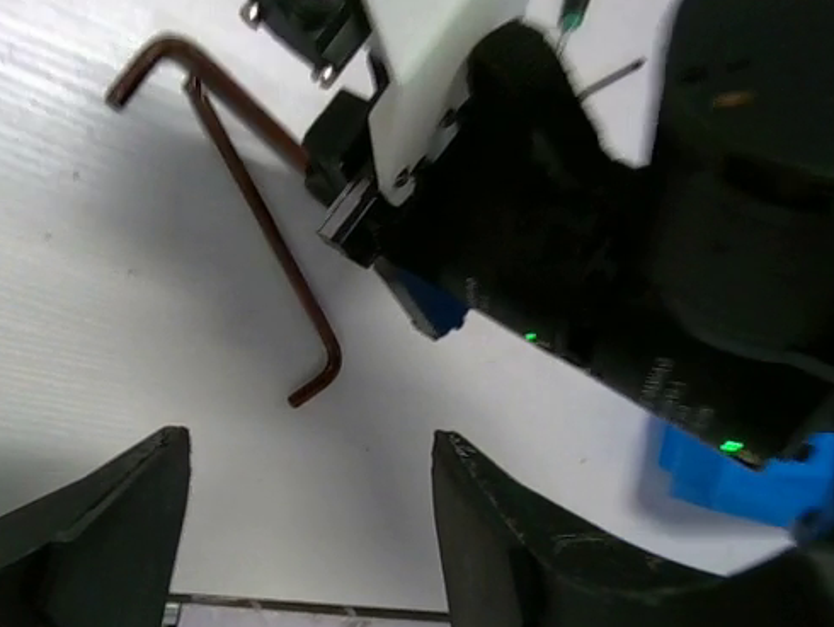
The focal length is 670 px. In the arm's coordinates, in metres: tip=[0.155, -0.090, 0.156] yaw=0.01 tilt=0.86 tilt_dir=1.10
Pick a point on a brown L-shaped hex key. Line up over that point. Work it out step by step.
Brown L-shaped hex key: pixel (206, 74)
Going straight down, the gripper lands at: (151, 361)
Offset right in the picture ≈ 0.025 m
Offset up in the picture ≈ 0.118 m
Picture right, in the arm's axes = (cos(yaw), sin(yaw)) = (cos(0.01), sin(0.01)) = (1.000, 0.010)
Picture up, in the arm's axes = (-sin(yaw), cos(yaw)) = (-0.010, 1.000)
Move = offset right * picture right + offset up * picture up = 0.025 * (1.000, 0.010) + 0.118 * (-0.010, 1.000) = (0.024, 0.118) m
Goal = tip + move = (0.155, -0.090) + (0.024, 0.118) = (0.179, 0.028) m
Length of the move = sqrt(0.024^2 + 0.118^2) = 0.120 m
Lined up before the move (within 0.02 m)? 0.120 >= 0.02, so no
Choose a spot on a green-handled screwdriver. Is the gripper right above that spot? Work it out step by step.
Green-handled screwdriver: pixel (577, 5)
Going straight down, the gripper lands at: (151, 361)
Offset right in the picture ≈ 0.221 m
Offset up in the picture ≈ 0.174 m
Picture right, in the arm's axes = (cos(yaw), sin(yaw)) = (cos(0.01), sin(0.01)) = (1.000, 0.010)
Picture up, in the arm's axes = (-sin(yaw), cos(yaw)) = (-0.010, 1.000)
Move = offset right * picture right + offset up * picture up = 0.221 * (1.000, 0.010) + 0.174 * (-0.010, 1.000) = (0.219, 0.176) m
Goal = tip + move = (0.155, -0.090) + (0.219, 0.176) = (0.374, 0.086) m
Length of the move = sqrt(0.219^2 + 0.176^2) = 0.281 m
Lined up (within 0.02 m)? 0.281 >= 0.02, so no
